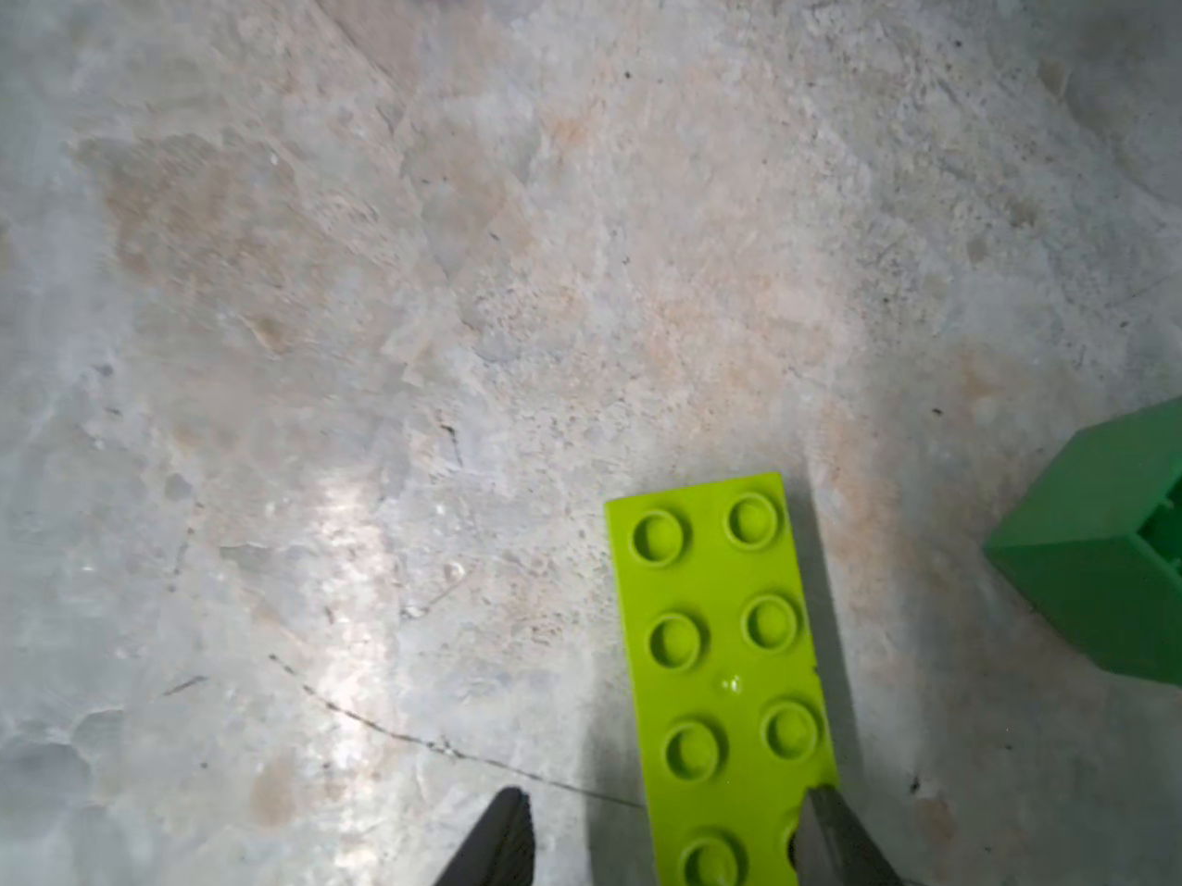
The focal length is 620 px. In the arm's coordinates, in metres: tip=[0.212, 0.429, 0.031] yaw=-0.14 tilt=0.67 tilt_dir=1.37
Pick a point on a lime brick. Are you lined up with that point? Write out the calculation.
Lime brick: pixel (723, 688)
Going straight down, the gripper lands at: (654, 812)
Error right in the picture ≈ 0.011 m
Error up in the picture ≈ 0.019 m
Picture right, in the arm's axes = (cos(yaw), sin(yaw)) = (cos(-0.14), sin(-0.14)) = (0.990, -0.140)
Picture up, in the arm's axes = (-sin(yaw), cos(yaw)) = (0.140, 0.990)
Move = error right × picture right + error up × picture up = 0.011 × (0.990, -0.140) + 0.019 × (0.140, 0.990) = (0.014, 0.017) m
Target = tip + move = (0.212, 0.429) + (0.014, 0.017) = (0.226, 0.446) m
Length of the move = √(0.014² + 0.017²) = 0.022 m
Lined up (within 0.02 m)? 0.022 ≥ 0.02, so no
